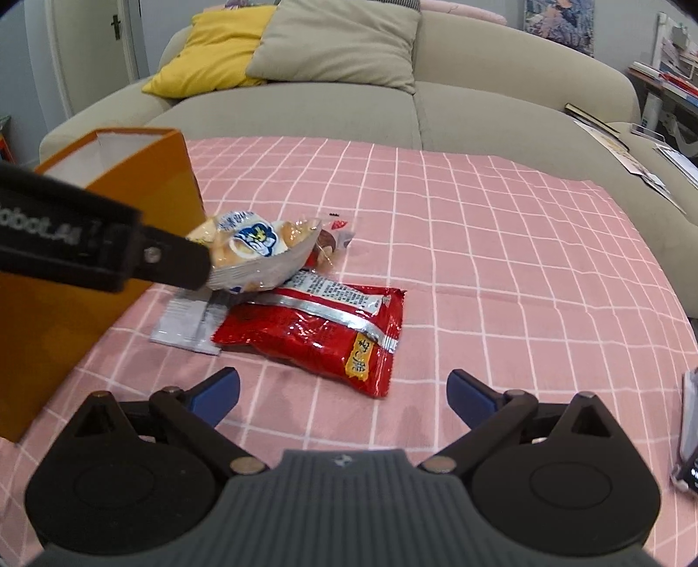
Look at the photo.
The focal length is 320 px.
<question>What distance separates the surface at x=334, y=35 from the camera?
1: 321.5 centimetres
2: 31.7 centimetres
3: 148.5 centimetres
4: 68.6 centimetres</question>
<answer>4</answer>
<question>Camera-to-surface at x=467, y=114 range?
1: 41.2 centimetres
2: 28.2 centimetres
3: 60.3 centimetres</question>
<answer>3</answer>
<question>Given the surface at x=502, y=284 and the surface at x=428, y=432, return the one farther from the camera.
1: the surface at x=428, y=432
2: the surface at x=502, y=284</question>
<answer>2</answer>
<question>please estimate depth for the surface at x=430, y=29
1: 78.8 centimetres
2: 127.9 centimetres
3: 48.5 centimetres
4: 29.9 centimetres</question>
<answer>1</answer>
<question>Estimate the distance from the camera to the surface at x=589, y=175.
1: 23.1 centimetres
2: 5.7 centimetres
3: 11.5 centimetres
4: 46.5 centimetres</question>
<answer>4</answer>
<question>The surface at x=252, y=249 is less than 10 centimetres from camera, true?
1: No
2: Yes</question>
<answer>1</answer>
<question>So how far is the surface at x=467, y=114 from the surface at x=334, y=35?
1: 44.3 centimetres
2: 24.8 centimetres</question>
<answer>1</answer>
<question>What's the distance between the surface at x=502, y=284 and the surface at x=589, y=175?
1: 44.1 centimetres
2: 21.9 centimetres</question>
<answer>1</answer>
